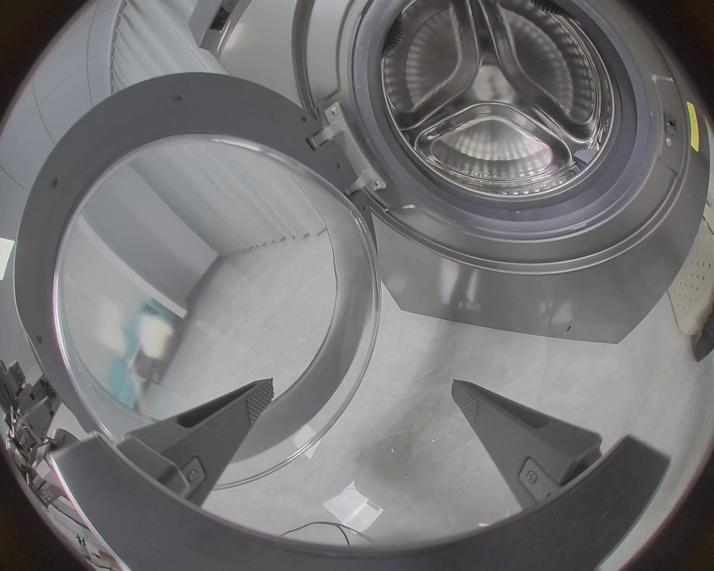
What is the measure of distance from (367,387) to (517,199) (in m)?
0.544

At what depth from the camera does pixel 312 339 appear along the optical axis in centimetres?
74.5

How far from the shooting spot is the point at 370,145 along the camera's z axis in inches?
8.29

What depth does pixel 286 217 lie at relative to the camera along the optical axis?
4.307ft

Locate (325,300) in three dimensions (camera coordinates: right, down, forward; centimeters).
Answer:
(-14.2, 6.5, 85.8)

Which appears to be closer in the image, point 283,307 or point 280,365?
point 280,365

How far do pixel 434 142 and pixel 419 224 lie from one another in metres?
0.288

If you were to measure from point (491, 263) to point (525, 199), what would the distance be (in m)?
0.108

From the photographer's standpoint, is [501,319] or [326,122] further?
[501,319]

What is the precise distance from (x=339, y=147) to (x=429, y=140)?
0.320 meters

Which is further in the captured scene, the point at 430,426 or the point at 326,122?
the point at 430,426

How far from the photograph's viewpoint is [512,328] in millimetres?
361

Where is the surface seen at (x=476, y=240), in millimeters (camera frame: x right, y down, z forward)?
(169, -64, 245)

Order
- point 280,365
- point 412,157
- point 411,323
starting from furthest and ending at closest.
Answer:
1. point 280,365
2. point 411,323
3. point 412,157

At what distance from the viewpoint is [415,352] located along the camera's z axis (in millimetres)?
503

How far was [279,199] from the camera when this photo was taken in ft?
3.870

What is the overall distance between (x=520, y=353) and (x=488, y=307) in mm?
161

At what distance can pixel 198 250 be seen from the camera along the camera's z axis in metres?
2.407

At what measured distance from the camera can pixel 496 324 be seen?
382 mm

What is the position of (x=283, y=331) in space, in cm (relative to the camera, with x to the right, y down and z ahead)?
(-35.2, 21.7, 87.8)

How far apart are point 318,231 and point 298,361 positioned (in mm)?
903

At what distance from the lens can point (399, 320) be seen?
23.46 inches

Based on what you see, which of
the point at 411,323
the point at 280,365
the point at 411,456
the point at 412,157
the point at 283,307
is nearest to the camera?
the point at 412,157
